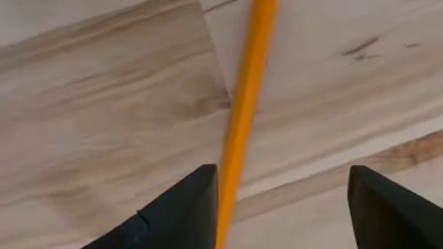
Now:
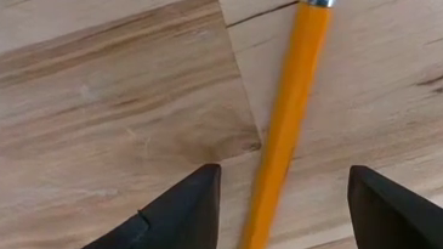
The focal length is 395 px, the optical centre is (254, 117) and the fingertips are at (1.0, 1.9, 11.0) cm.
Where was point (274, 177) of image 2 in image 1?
[243, 132]
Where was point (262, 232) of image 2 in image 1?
[234, 178]
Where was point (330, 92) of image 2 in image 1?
[280, 61]
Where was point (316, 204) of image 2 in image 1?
[276, 151]
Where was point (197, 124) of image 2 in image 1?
[182, 88]
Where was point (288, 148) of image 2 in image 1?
[252, 108]
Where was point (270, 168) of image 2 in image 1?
[239, 125]
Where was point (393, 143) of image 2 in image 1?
[330, 100]
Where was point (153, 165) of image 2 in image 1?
[148, 123]
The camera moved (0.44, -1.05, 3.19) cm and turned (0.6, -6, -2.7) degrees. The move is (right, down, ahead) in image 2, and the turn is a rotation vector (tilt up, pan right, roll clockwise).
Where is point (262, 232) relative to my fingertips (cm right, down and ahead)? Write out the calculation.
Same point in image 1: (234, 178)
Lens distortion: small
Without the rotation = (234, 178) rotated by (-0.6, 6, 2.7) degrees = (272, 182)
Parallax in y = 182 − 232 = -50 px
Pixels from centre = 182 − 117 = 65 px
Depth = (focal length × move down − pixels from centre × move ahead) ÷ parallax = (395 × (-1.05) − 65 × 3.19) ÷ (-50) = (-414.75 − 207.35) ÷ (-50) = -622.1 ÷ (-50) = 12.4 cm
Right of the camera = (x − centre x) × depth ÷ focal length = (262 − 254) × 12.4 ÷ 395 = 0.3 cm
Down from the camera = (y − centre y) × depth ÷ focal length = (232 − 117) × 12.4 ÷ 395 = 3.6 cm
From the fingertips = (right, down, depth) − fingertips = (0.3, 3.6, 12.4) − (1.0, 1.9, 11.0) = (-0.7, 1.7, 1.4) cm
Between the fingers? no
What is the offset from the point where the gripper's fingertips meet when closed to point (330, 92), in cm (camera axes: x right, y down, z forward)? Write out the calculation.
Same point in image 1: (280, 61)
Lens distortion: small
Without the rotation = (280, 61) rotated by (-0.6, 6, 2.7) degrees = (324, 67)
Parallax in y = 67 − 92 = -25 px
Pixels from centre = 67 − 117 = -50 px
Depth = (focal length × move down − pixels from centre × move ahead) ÷ parallax = (395 × (-1.05) − (-50) × 3.19) ÷ (-25) = (-414.75 − (-159.5)) ÷ (-25) = -255.25 ÷ (-25) = 10.2 cm
Right of the camera = (x − centre x) × depth ÷ focal length = (330 − 254) × 10.2 ÷ 395 = 2.0 cm
Down from the camera = (y − centre y) × depth ÷ focal length = (92 − 117) × 10.2 ÷ 395 = -0.6 cm
From the fingertips = (right, down, depth) − fingertips = (2.0, -0.6, 10.2) − (1.0, 1.9, 11.0) = (1.0, -2.5, -0.8) cm
Between the fingers? no
